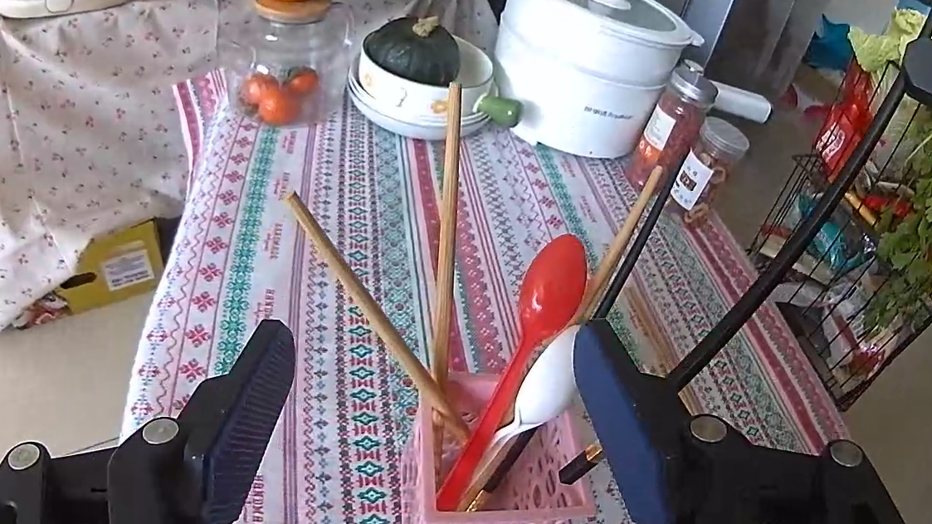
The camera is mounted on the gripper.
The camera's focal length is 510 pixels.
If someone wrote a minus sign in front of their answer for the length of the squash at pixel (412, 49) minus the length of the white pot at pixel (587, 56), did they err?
No
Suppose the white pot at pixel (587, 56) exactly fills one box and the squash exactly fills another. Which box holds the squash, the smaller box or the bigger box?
The smaller box
